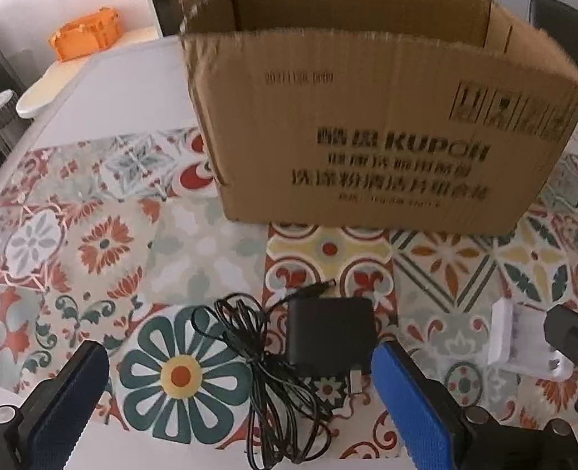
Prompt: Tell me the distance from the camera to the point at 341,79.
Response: 0.151 m

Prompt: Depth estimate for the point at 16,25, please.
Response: 1.092 m

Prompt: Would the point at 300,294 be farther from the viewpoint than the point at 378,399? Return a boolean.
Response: true

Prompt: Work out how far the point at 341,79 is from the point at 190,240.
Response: 0.166 m

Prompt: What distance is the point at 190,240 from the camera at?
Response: 0.256 m

